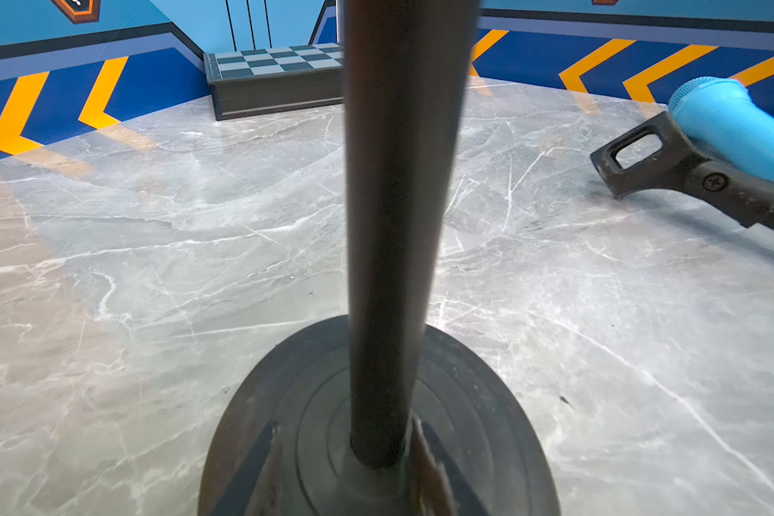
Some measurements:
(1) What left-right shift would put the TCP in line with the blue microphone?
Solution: right: 32 cm
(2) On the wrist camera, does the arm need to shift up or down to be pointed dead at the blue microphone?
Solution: up
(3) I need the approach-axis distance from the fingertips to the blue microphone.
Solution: around 25 cm
